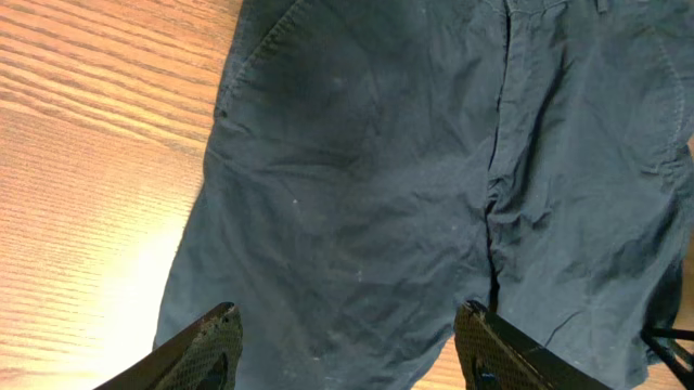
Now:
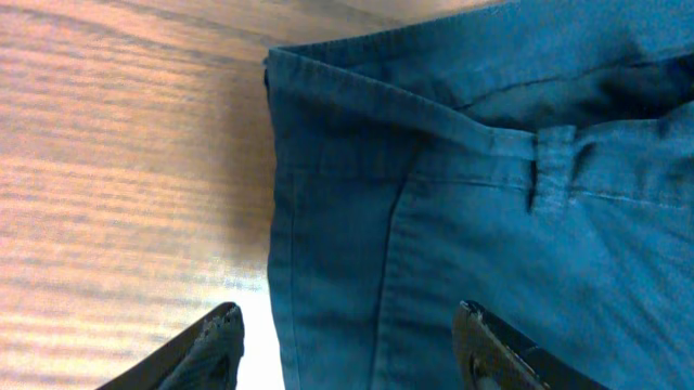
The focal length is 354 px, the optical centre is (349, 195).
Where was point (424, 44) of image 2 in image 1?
out of view
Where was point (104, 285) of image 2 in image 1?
[194, 25]
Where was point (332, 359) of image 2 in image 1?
[312, 93]
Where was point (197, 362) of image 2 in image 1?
on the gripper
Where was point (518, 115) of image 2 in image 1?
out of view
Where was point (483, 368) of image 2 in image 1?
on the gripper
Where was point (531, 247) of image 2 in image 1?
[421, 58]
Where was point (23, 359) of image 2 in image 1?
[145, 56]
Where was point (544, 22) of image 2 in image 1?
out of view
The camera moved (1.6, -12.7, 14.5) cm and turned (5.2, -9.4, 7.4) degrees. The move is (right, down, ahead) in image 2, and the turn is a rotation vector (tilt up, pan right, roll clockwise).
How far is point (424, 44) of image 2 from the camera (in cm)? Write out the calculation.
Same point in image 1: out of view, so can't triangulate
Estimated depth ~ 15.3 cm
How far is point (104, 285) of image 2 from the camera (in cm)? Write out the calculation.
Same point in image 1: (194, 25)
Lens distortion: small
Without the rotation = (194, 25) rotated by (-5.2, 9.4, -7.4) degrees = (247, 87)
Parallax in y = 87 - 285 = -198 px
Pixels from centre = 87 - 195 = -108 px
Depth = (focal length * move down - pixels from centre * move ahead) / parallax = (354 * (-12.7) - (-108) * 14.5) / (-198) = (-4495.8 - (-1566)) / (-198) = -2929.8 / (-198) = 14.8 cm
